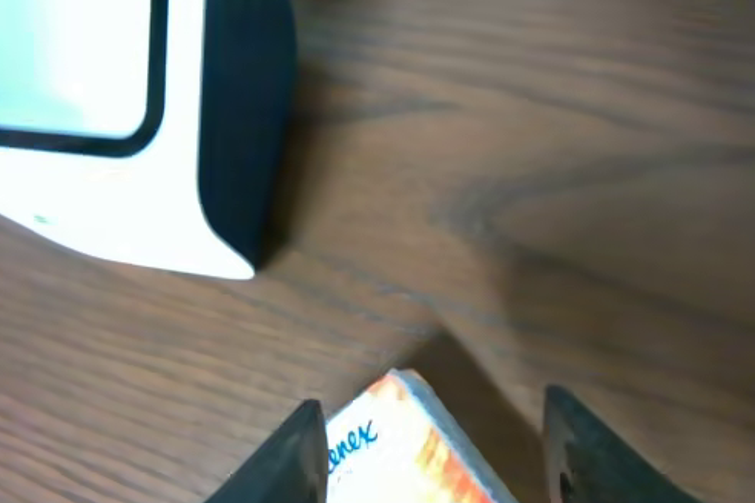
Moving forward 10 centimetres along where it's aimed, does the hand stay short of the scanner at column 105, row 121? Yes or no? no
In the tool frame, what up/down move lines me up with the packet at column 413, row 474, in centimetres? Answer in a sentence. It's 3.9 centimetres down in the gripper's frame.
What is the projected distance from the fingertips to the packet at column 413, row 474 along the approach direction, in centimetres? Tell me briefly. About 2.7 centimetres, forward only.
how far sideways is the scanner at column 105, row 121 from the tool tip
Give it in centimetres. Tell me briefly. 8.8 centimetres to the left, roughly.
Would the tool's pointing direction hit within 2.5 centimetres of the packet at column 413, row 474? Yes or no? no
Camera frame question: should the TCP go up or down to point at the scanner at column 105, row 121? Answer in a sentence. That's a move up.
